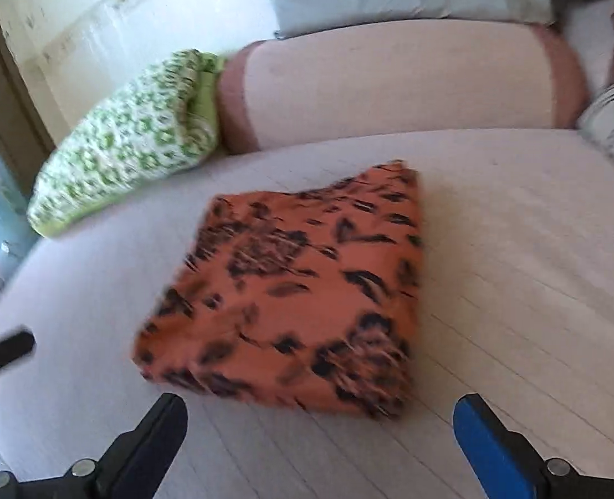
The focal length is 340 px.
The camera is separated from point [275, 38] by 73.6cm.
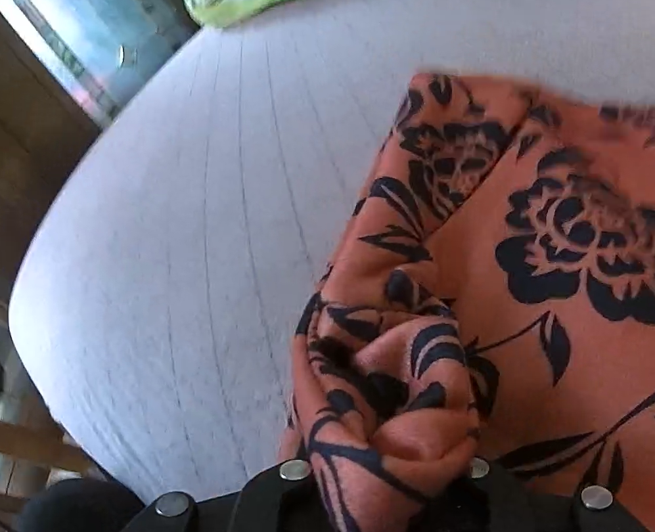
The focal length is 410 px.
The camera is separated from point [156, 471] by 20.3cm.
